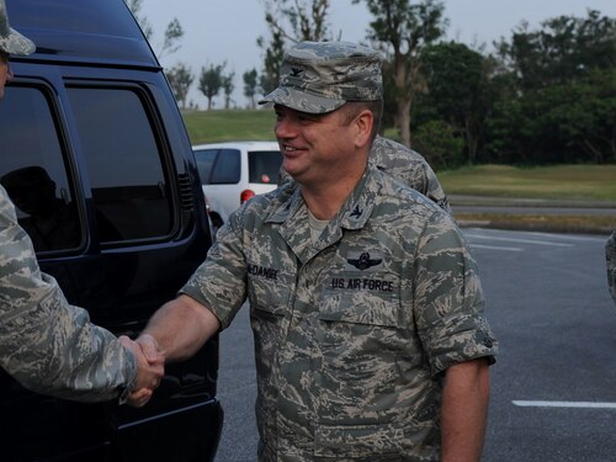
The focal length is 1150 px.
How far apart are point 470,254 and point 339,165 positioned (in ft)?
1.24

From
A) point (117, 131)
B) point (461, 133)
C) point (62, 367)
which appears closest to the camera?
point (62, 367)

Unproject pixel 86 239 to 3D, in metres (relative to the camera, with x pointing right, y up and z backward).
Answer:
(-0.74, -0.03, -3.84)

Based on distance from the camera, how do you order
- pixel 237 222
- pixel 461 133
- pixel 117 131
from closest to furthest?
pixel 237 222 < pixel 117 131 < pixel 461 133

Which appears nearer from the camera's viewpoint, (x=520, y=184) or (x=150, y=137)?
(x=150, y=137)

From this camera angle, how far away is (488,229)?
77.3 ft

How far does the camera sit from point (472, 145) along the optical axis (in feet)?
181

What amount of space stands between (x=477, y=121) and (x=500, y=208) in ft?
87.8

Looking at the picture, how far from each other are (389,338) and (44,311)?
797 mm

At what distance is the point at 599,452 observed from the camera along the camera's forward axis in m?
6.62

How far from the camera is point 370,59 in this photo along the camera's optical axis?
9.24 feet

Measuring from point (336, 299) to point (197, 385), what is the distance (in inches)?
66.9

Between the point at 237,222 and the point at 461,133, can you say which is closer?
the point at 237,222

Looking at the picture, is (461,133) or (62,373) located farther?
(461,133)

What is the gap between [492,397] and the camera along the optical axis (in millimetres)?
7817

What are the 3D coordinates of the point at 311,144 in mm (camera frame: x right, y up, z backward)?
(7, 206, -2753)

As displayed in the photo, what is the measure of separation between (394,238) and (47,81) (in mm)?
1691

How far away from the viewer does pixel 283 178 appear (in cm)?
498

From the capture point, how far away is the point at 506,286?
44.5 feet

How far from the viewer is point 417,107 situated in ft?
186

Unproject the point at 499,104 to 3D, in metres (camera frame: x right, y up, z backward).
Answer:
(9.23, 6.11, -55.87)

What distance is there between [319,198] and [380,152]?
2.42m

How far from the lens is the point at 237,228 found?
117 inches
